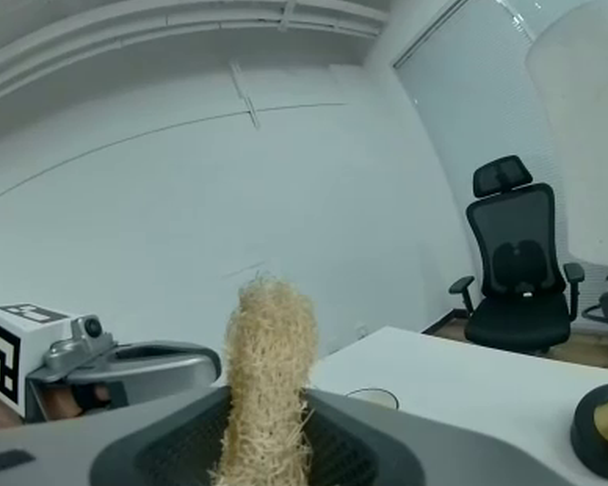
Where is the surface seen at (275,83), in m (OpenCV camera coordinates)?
(-0.201, -1.324, 1.808)

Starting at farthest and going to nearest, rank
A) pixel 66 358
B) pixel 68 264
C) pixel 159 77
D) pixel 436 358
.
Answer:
1. pixel 159 77
2. pixel 68 264
3. pixel 436 358
4. pixel 66 358

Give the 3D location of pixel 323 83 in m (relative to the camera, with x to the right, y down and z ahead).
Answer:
(0.208, -1.430, 1.990)

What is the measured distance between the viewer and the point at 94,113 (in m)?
1.241

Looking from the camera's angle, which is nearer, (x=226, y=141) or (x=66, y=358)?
(x=66, y=358)

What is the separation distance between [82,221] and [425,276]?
2.625m

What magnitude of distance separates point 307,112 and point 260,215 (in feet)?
3.245

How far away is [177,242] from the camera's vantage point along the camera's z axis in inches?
52.08

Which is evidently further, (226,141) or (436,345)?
(226,141)

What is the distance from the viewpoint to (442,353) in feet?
1.441

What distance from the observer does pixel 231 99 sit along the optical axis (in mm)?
1637

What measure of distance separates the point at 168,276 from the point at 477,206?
1931 mm

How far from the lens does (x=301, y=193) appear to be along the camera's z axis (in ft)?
5.528

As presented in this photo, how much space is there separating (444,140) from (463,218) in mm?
676

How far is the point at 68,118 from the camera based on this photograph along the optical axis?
1.155 m

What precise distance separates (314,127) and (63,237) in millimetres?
1955

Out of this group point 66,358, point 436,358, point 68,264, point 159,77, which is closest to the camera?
point 66,358

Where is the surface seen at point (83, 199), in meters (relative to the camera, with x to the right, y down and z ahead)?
(-1.380, -0.329, 1.136)

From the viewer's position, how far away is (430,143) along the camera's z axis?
1971mm

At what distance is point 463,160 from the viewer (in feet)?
5.884

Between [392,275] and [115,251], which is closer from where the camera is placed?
[115,251]

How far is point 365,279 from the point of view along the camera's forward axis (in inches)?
69.06

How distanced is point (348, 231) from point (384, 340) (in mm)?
1230
